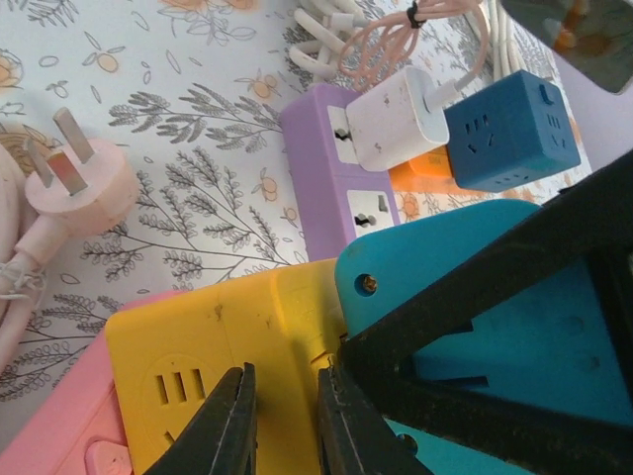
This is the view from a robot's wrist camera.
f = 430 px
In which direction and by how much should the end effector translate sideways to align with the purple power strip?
right by 2.2 centimeters

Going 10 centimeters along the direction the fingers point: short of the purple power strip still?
yes

